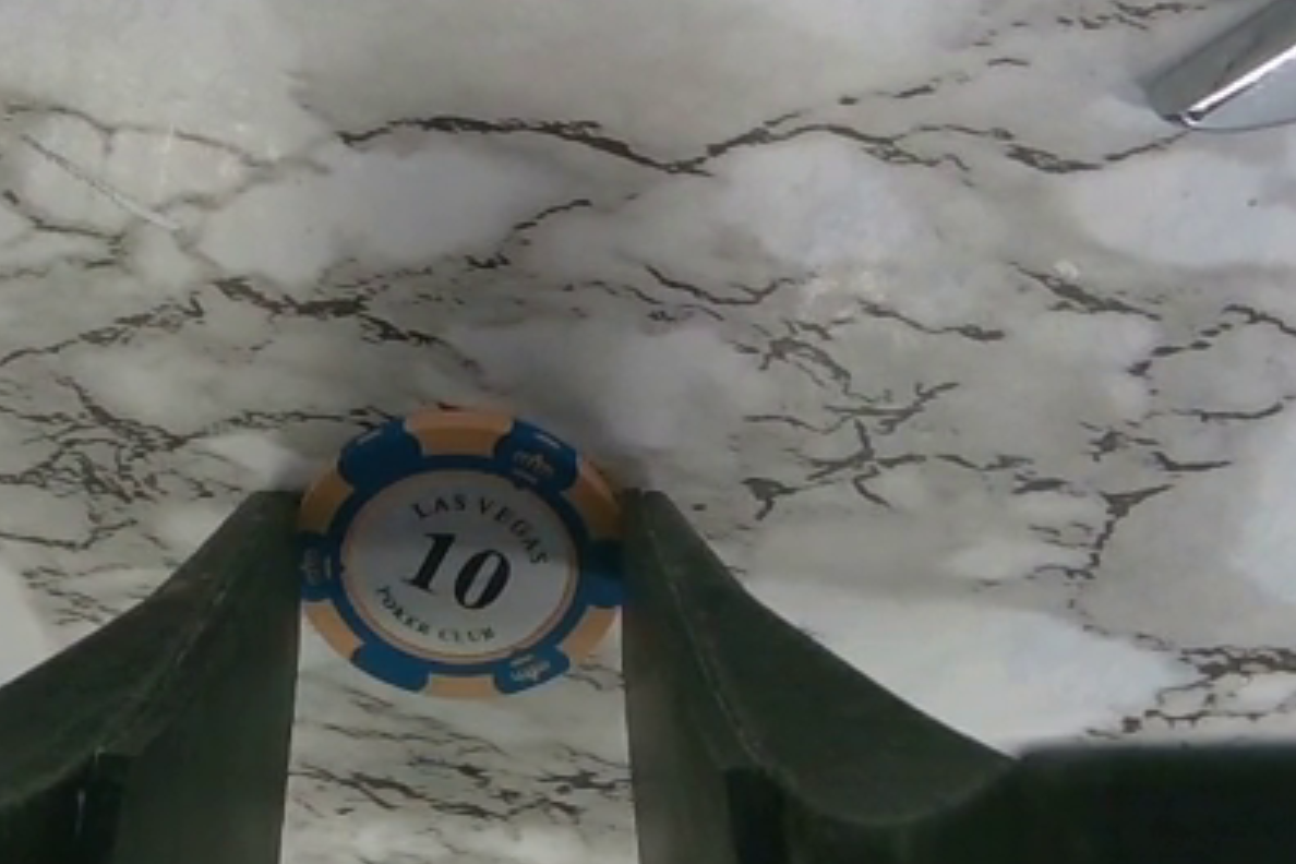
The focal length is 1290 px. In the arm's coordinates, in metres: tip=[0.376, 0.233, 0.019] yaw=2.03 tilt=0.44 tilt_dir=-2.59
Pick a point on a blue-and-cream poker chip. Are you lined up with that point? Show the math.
Blue-and-cream poker chip: at (463, 531)
Spot straight below the gripper: (467, 520)
Offset right in the picture ≈ 0.000 m
Offset up in the picture ≈ -0.001 m
Picture right, in the arm's axes = (cos(yaw), sin(yaw)) = (cos(2.03), sin(2.03)) = (-0.443, 0.896)
Picture up, in the arm's axes = (-sin(yaw), cos(yaw)) = (-0.896, -0.443)
Move = offset right * picture right + offset up * picture up = 0.000 * (-0.443, 0.896) + (-0.001) * (-0.896, -0.443) = (0.001, 0.000) m
Goal = tip + move = (0.376, 0.233) + (0.001, 0.000) = (0.377, 0.233) m
Length of the move = sqrt(0.001^2 + 0.000^2) = 0.001 m
Lined up (within 0.02 m)? 0.001 < 0.02, so yes
